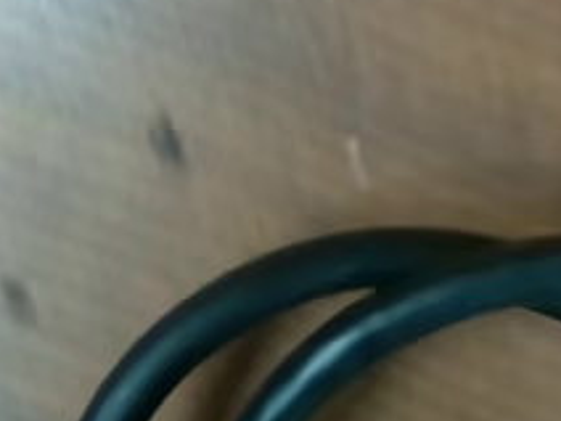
* **point (554,152) depth:** 0.08 meters.
* **distance from camera to point (78,186):** 0.09 meters.
* **point (197,334) z-depth:** 0.08 meters.
* **depth at point (414,284):** 0.08 meters.
* **range to point (175,364):** 0.08 meters.
